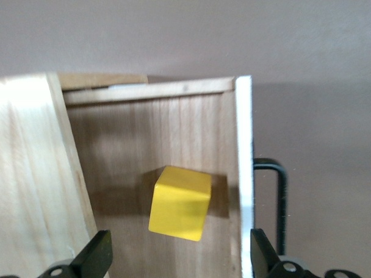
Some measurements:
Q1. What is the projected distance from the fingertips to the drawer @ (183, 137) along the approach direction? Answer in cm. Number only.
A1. 8

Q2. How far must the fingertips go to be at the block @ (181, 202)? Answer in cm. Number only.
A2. 4

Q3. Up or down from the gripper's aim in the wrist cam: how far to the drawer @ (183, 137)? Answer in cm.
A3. 6 up

